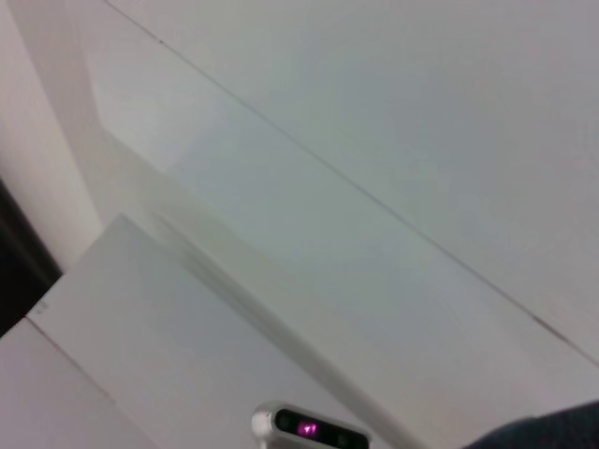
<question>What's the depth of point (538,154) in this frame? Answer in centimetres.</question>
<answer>Approximately 47.0 centimetres.</answer>
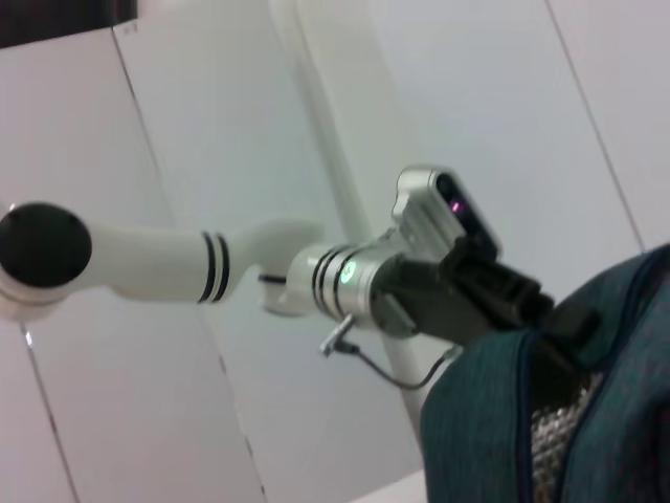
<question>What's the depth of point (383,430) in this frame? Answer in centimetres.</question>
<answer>Approximately 141.5 centimetres.</answer>
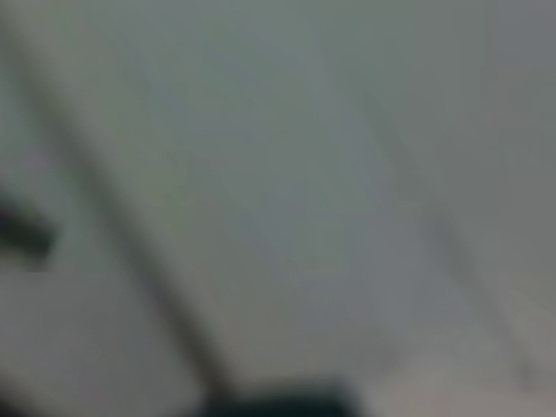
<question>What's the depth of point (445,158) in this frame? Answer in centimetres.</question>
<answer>Approximately 66.5 centimetres.</answer>
